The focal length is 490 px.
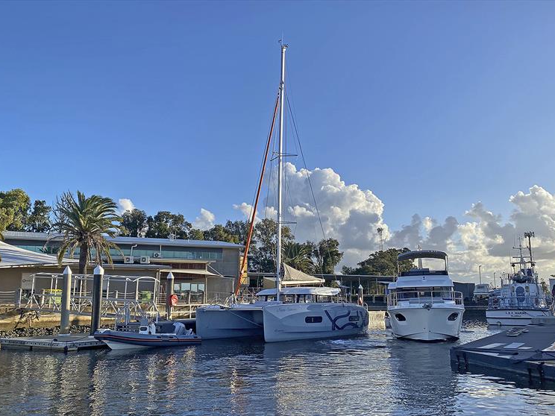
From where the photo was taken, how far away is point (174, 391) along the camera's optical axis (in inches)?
632

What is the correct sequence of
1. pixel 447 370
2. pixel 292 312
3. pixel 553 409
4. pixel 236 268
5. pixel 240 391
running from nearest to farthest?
1. pixel 553 409
2. pixel 240 391
3. pixel 447 370
4. pixel 292 312
5. pixel 236 268

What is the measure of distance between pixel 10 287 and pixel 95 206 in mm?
11217

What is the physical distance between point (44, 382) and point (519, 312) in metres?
38.1

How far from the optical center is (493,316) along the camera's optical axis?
42909mm

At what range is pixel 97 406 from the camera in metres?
13.9

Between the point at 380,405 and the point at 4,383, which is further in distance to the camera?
the point at 4,383

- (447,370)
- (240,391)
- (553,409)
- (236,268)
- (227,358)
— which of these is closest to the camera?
(553,409)

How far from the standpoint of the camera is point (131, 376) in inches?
741

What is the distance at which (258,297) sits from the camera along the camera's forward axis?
3425 centimetres

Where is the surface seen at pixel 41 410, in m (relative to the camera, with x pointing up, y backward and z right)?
(-5.53, -13.34, -6.45)

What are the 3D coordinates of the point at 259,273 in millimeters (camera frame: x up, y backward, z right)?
(-8252, -60880, -2188)

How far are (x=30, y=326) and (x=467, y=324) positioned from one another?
128ft

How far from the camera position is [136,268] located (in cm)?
4404

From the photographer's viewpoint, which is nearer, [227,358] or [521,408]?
[521,408]

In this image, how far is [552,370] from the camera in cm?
1613

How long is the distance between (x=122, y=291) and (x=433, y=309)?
27.6 m

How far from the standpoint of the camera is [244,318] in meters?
33.7

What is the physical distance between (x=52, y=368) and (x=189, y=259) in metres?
33.6

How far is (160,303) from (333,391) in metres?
27.8

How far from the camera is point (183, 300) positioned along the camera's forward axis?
42.1 m

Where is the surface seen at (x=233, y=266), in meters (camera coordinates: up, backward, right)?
(-6.78, -56.39, -5.13)

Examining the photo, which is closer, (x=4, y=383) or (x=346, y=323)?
(x=4, y=383)
